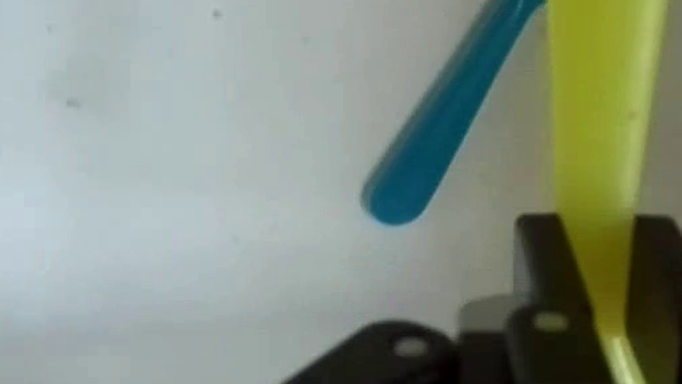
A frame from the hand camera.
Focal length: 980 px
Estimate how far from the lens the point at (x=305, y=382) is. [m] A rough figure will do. 0.11 metres
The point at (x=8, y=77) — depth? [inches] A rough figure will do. 12 inches
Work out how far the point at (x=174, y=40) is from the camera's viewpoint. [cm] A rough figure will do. 30 centimetres
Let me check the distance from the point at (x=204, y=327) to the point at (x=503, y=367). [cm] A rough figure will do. 24 centimetres
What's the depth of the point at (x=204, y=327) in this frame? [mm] 358 millimetres
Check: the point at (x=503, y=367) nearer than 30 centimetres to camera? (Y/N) Y
